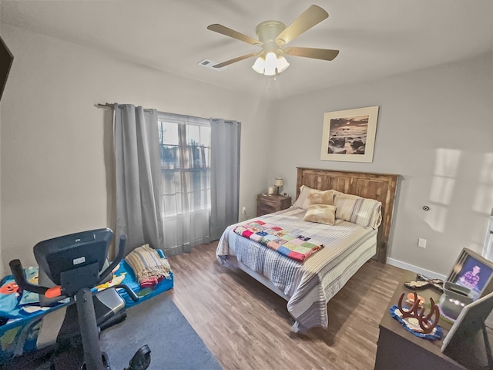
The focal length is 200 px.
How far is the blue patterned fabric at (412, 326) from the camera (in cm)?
93.2
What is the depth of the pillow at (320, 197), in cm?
309.8
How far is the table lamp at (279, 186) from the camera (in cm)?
395.3
